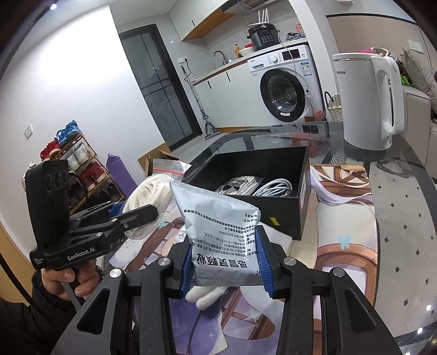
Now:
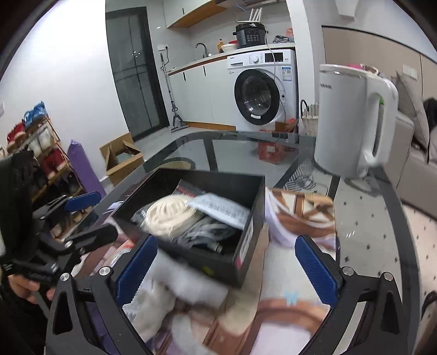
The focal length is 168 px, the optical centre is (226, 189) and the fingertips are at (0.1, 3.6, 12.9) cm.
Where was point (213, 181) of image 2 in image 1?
[264, 159]
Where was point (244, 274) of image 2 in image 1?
[303, 224]
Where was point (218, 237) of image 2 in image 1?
[279, 192]
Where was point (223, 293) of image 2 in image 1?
[289, 240]
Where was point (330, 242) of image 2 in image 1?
[368, 198]
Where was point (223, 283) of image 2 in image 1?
[286, 235]
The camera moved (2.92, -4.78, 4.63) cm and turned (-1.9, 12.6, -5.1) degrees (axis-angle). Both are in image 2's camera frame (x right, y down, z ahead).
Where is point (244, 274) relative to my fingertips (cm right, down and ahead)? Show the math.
Match in image 1: (303, 224)
Lens distortion: too large to triangulate
Depth by eye ~ 16.7 cm
Right of the camera ~ 1.9 cm
Down from the camera ~ 9.3 cm
Offset = (right, down, depth) - fingertips = (1.9, 9.3, 16.7) - (0.1, 3.6, 12.9) = (1.8, 5.7, 3.8) cm
Would closing now pinch that exact spot? no
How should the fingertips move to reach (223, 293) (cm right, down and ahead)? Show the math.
Match in image 1: (289, 240)
Lens distortion: too large to triangulate
Depth by eye ~ 14.7 cm
Right of the camera ~ -0.3 cm
Down from the camera ~ 10.6 cm
Offset = (right, down, depth) - fingertips = (-0.3, 10.6, 14.7) - (0.1, 3.6, 12.9) = (-0.4, 7.0, 1.8) cm
Would closing now pinch that exact spot? no
